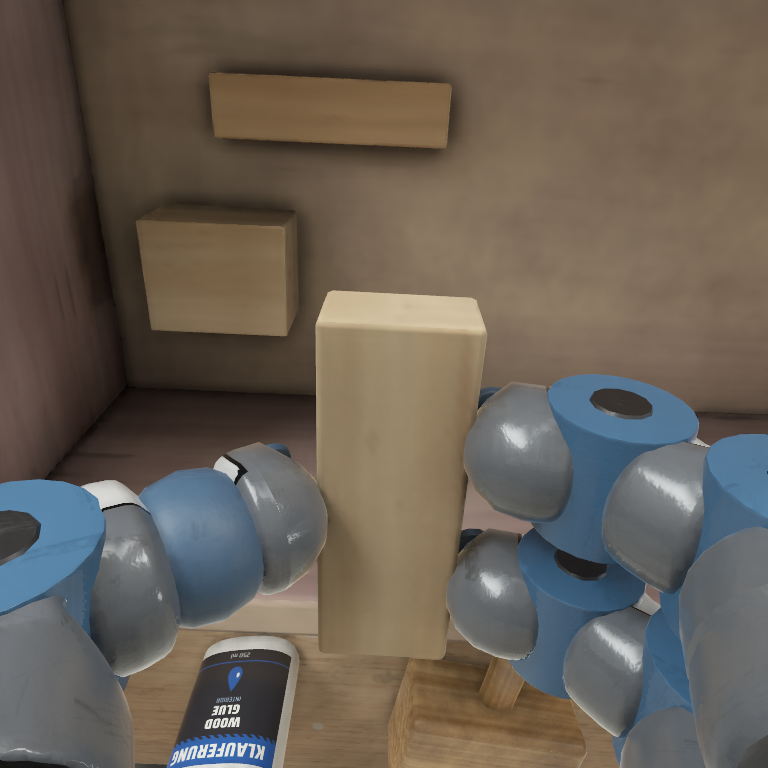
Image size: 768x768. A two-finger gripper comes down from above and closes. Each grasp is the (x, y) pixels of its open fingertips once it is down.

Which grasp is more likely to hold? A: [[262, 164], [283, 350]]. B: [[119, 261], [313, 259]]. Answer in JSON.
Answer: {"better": "A", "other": "blocked"}

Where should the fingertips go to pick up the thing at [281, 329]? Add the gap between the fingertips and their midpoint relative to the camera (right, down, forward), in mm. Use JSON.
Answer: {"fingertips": [[221, 169], [261, 346]], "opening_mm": 69, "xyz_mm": [-54, -46, 227]}

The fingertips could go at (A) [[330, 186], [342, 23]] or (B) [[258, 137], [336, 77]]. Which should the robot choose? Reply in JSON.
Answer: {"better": "A", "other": "too_narrow"}

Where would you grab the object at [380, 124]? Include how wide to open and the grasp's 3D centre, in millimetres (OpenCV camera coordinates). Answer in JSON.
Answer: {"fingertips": [[332, 175], [333, 40]], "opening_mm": 43, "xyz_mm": [-18, -95, 206]}

